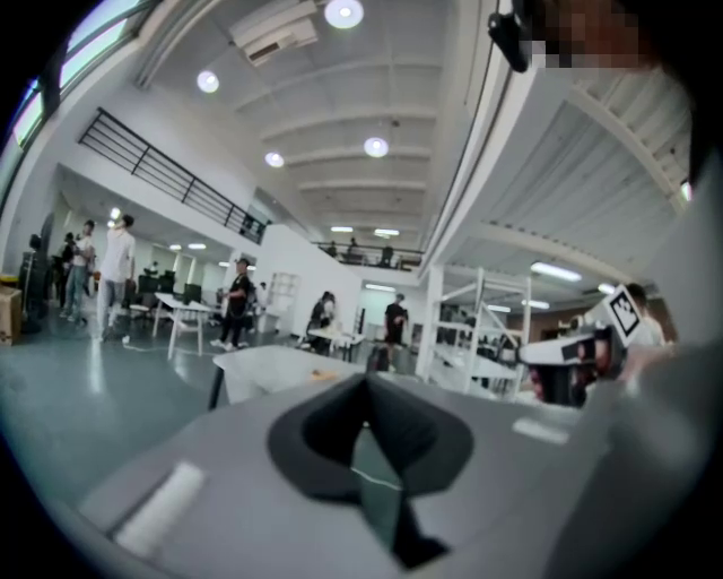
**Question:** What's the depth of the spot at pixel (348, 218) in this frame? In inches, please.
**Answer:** 342.9 in

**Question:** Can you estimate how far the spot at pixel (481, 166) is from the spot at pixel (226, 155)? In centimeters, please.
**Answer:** 612.4 cm

